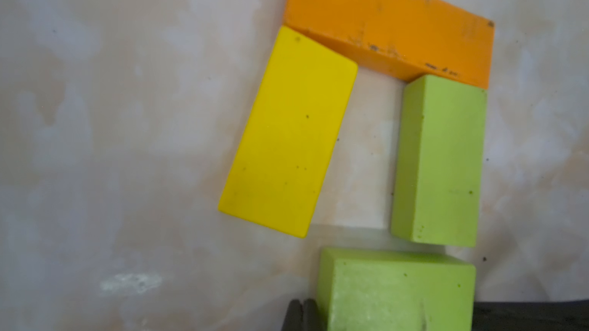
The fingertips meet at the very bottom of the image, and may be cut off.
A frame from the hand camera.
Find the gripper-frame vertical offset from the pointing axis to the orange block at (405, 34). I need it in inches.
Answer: up by 3.4
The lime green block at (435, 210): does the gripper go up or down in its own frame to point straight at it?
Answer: up
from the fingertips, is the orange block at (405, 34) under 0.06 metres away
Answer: No
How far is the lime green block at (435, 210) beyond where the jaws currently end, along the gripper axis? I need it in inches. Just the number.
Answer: 0.7
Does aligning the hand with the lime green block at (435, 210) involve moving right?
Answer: Yes
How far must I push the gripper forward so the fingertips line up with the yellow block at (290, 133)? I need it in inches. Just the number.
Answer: 0.7
